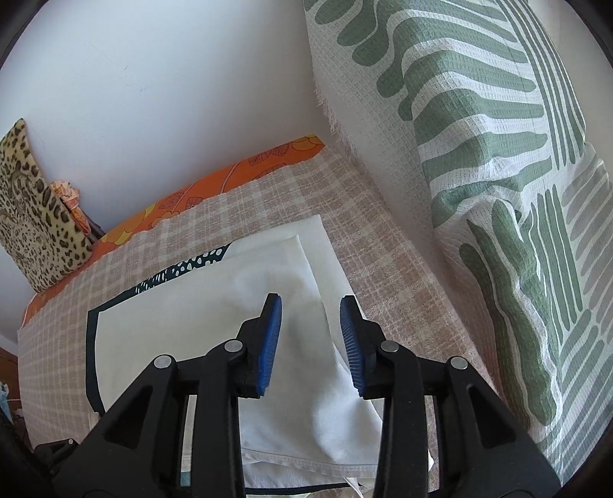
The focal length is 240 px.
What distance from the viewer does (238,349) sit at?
7.4 centimetres

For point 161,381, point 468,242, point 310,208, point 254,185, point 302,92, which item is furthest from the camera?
point 302,92

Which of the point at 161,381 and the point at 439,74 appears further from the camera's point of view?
the point at 439,74

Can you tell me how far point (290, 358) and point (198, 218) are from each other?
0.782 feet

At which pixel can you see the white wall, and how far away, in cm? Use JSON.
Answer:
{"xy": [153, 77], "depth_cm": 24.9}

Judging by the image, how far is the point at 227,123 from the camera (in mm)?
362

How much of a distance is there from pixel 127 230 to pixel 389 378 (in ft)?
1.44

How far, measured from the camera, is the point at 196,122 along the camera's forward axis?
338 millimetres

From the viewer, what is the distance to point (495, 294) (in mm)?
169

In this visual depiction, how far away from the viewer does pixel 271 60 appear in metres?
0.30

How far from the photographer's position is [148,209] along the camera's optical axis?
345mm

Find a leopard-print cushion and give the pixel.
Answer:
(35, 215)

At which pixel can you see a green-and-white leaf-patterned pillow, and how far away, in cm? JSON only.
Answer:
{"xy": [479, 134], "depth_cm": 15.4}

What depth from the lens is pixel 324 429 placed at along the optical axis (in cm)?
9.9

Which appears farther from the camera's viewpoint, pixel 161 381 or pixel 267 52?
pixel 267 52

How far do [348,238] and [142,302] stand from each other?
0.20 metres

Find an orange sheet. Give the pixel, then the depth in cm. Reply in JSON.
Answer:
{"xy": [230, 176], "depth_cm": 34.2}

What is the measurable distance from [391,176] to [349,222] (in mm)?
87

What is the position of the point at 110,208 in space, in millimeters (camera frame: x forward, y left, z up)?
(364, 415, 72)

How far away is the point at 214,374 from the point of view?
0.06 m

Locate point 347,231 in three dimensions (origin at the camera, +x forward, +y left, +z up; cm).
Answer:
(24.2, -4.1, 1.2)
